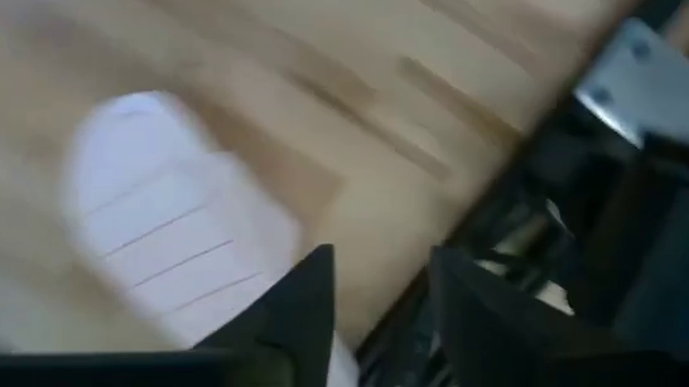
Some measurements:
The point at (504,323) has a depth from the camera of 6.7 centimetres.
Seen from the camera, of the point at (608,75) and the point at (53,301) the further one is the point at (53,301).
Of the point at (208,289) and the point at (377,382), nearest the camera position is the point at (208,289).
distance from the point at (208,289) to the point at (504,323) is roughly 20.0 centimetres
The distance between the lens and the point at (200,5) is 24.4 centimetres.
